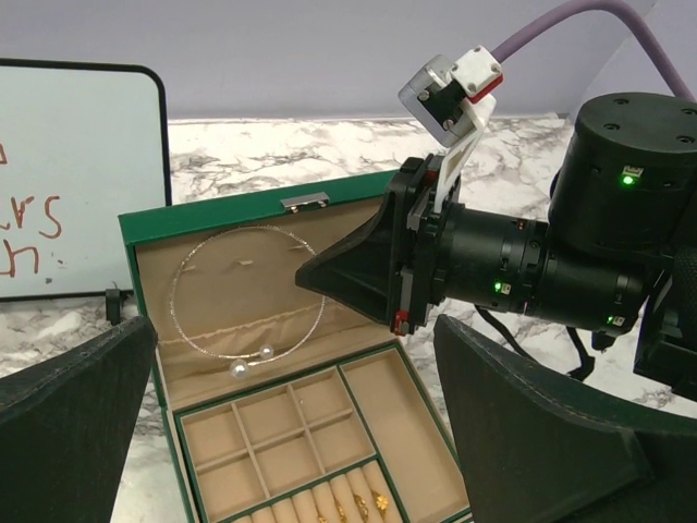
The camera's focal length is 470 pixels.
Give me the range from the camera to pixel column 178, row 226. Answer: 27.8 centimetres
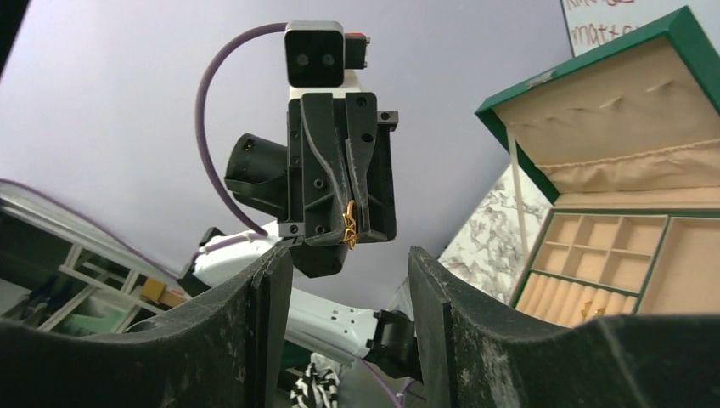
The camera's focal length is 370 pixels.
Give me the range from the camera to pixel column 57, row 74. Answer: 68.2 centimetres
